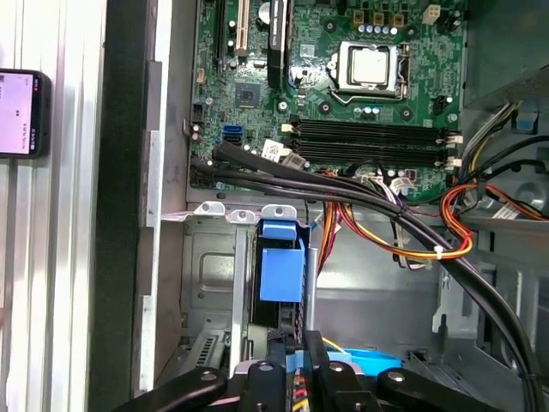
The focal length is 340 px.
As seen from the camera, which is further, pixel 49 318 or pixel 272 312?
pixel 49 318

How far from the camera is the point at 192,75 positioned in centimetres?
30.4

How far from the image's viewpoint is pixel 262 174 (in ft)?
0.795

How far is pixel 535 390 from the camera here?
0.192 meters

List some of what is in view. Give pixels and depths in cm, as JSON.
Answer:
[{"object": "disk", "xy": [281, 273], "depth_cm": 16.7}]

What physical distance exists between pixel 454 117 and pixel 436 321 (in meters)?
0.183

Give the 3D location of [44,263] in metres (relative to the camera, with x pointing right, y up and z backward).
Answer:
(-0.221, -0.051, -0.322)

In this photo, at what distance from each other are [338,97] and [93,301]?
0.254m

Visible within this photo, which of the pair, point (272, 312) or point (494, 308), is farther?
point (494, 308)

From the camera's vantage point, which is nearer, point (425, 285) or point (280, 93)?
point (280, 93)

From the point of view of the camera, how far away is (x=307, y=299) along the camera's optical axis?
0.178 m

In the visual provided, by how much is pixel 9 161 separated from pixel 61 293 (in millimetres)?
135

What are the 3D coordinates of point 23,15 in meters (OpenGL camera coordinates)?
(-0.237, 0.184, -0.317)

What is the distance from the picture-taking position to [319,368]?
4.42 inches

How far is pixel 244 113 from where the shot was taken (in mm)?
306

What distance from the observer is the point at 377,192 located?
256 millimetres

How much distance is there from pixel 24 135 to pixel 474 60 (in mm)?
419

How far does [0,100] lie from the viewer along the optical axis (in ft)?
0.999
